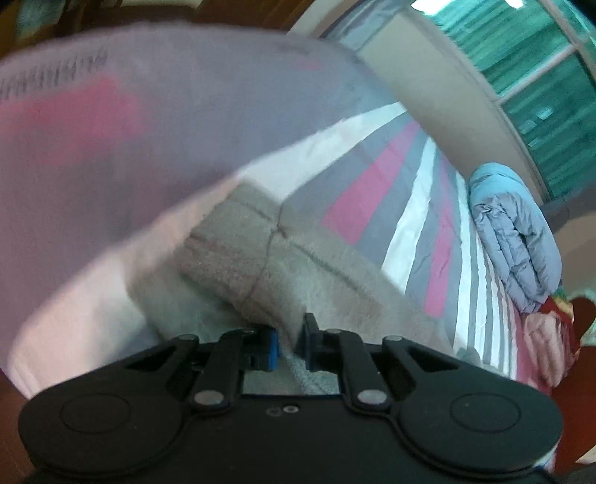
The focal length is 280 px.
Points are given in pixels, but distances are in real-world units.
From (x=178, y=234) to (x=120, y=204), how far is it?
56 mm

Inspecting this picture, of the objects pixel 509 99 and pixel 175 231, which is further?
pixel 509 99

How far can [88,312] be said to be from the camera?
0.476 feet

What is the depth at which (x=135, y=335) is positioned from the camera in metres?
0.160

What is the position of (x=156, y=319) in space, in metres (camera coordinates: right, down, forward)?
(-0.095, 0.044, 0.173)

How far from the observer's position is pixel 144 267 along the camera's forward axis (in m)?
0.183

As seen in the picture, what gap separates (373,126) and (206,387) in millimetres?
707

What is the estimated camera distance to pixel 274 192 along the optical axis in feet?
0.988

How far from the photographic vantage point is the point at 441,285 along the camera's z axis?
1.512 ft

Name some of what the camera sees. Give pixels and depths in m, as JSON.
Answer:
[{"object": "rolled blue-grey duvet", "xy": [518, 238], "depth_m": 0.776}, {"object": "striped bedsheet", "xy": [373, 194], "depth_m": 0.443}]

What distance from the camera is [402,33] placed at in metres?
1.150

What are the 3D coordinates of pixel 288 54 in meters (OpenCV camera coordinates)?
(-0.011, -0.484, 0.545)

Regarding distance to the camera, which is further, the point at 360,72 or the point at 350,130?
the point at 360,72

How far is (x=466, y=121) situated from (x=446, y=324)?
4.906 feet

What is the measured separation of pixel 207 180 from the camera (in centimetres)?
25.2

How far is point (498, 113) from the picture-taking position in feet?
3.872

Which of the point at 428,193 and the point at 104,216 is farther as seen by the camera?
the point at 428,193

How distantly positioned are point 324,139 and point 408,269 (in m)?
0.248
